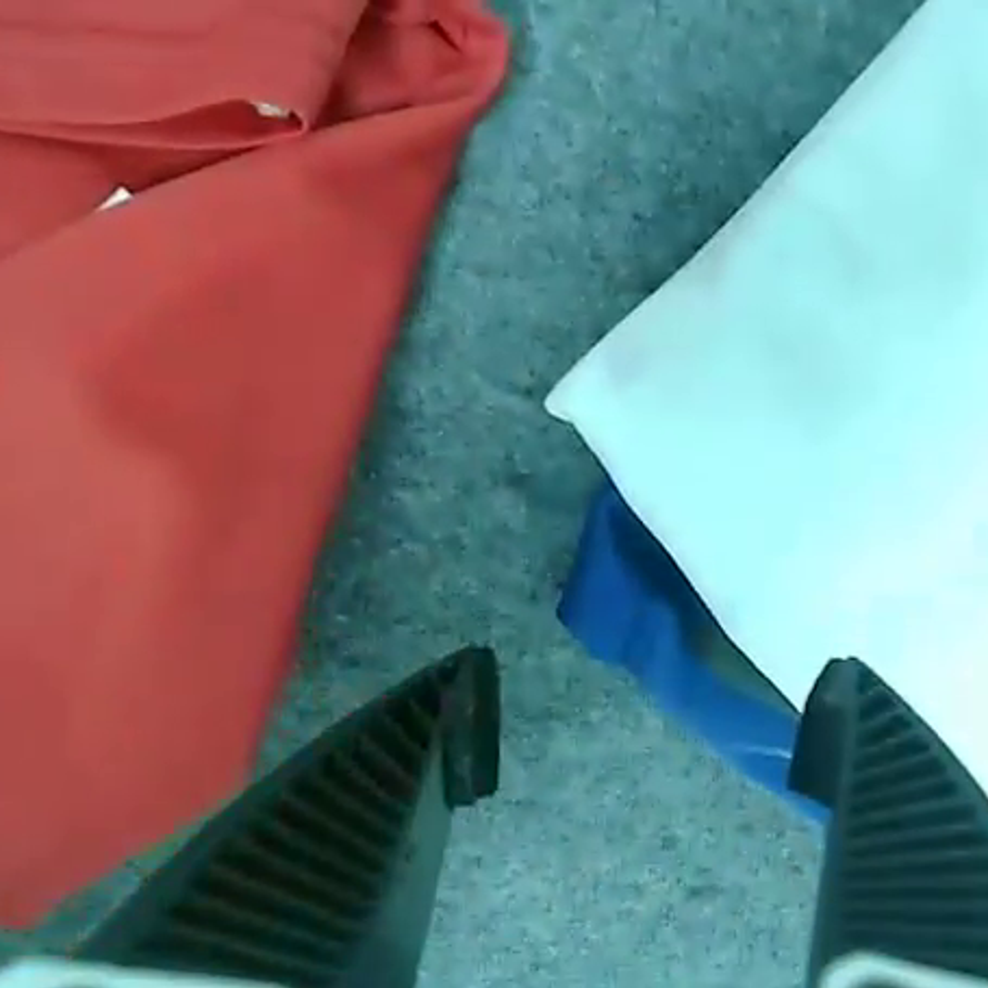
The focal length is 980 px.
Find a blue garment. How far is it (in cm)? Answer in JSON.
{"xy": [630, 606], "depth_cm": 22.8}
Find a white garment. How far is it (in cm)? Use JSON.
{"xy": [926, 422], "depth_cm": 18.6}
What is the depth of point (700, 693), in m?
0.235
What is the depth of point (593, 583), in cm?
23.0
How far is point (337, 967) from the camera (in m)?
0.082
